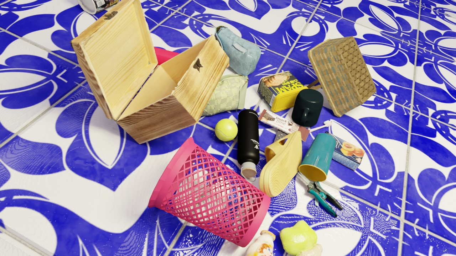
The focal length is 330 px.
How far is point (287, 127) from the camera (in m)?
1.00
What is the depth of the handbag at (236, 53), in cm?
114.4
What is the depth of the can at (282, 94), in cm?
109.0
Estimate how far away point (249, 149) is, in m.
0.89
